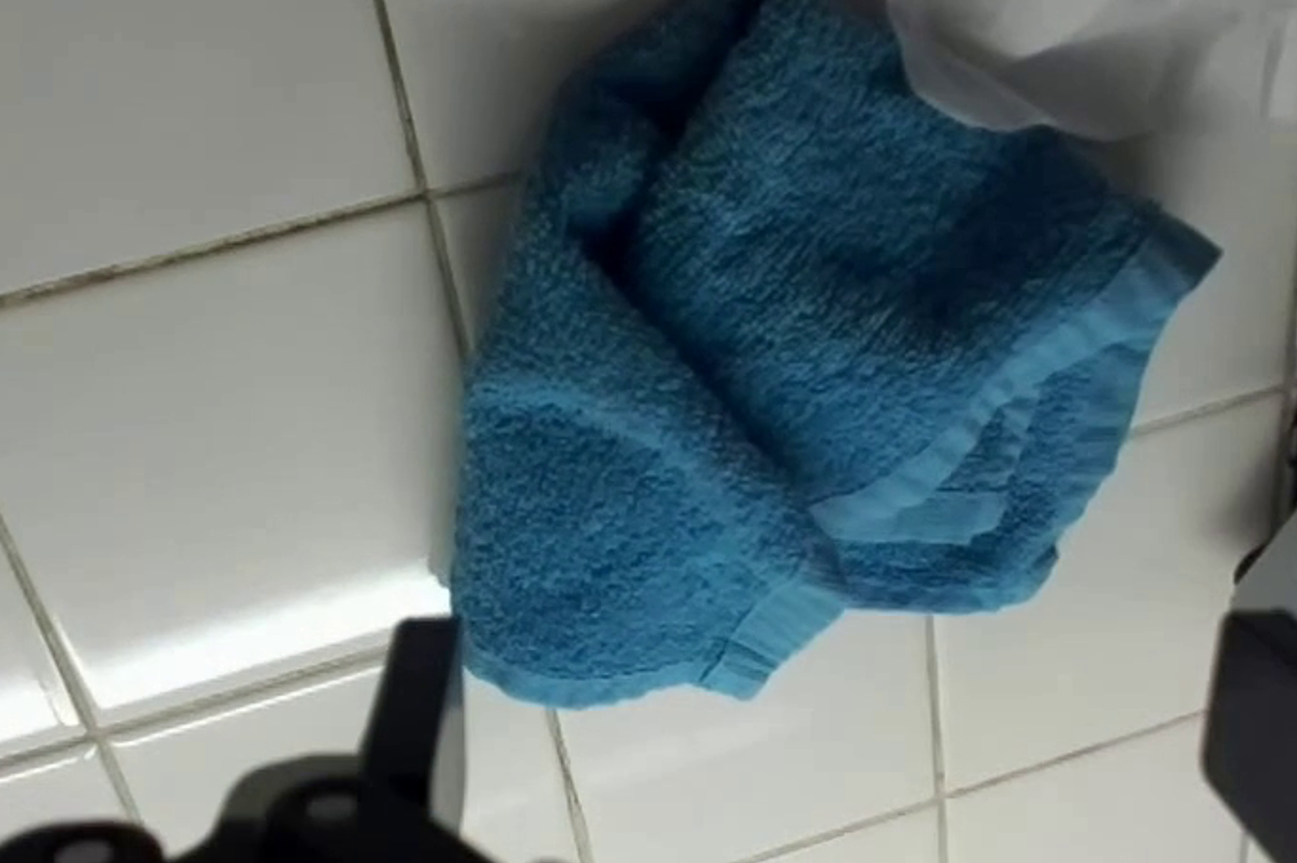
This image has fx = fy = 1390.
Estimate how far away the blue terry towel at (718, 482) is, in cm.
30.8
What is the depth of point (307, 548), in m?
0.338
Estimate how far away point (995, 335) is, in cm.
29.7
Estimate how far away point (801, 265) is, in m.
0.290
